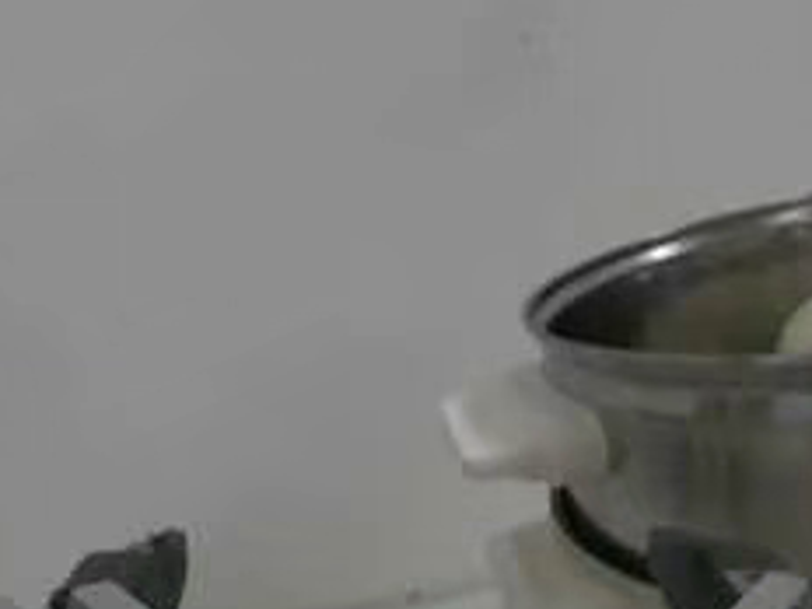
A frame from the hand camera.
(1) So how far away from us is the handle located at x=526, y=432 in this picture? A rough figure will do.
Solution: 14 in
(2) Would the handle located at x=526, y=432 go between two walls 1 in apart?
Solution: no
